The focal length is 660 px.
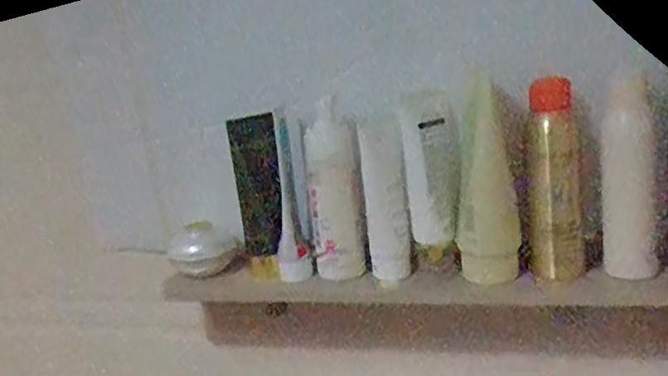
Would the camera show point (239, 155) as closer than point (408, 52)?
No

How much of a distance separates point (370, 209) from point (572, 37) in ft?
0.740

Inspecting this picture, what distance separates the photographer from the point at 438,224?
0.612 metres

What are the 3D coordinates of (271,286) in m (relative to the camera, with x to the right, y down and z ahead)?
(-0.062, 0.098, 0.657)

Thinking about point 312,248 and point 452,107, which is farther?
point 312,248

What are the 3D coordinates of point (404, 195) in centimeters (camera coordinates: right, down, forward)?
(6.4, 0.6, 60.7)

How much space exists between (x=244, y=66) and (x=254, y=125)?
0.057 metres

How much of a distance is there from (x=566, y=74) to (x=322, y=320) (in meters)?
0.332

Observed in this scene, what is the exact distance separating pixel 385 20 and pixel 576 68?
163 mm

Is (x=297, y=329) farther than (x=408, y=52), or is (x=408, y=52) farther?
(x=297, y=329)

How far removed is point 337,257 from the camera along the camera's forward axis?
24.83 inches

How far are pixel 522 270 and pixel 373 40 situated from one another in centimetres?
24.7

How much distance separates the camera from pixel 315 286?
65.0 centimetres

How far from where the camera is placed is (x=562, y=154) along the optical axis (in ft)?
1.860

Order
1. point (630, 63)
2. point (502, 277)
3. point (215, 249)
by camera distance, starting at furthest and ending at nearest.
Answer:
1. point (215, 249)
2. point (502, 277)
3. point (630, 63)

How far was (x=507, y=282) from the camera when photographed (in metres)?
0.604

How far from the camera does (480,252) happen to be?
592 mm

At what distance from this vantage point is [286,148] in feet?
2.010

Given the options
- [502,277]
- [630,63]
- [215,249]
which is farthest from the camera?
[215,249]

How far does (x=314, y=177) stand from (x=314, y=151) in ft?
0.079

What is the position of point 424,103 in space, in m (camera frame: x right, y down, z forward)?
(0.079, -0.073, 0.576)

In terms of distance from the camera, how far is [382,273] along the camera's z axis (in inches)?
25.17

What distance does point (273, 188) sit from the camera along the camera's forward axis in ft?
2.082
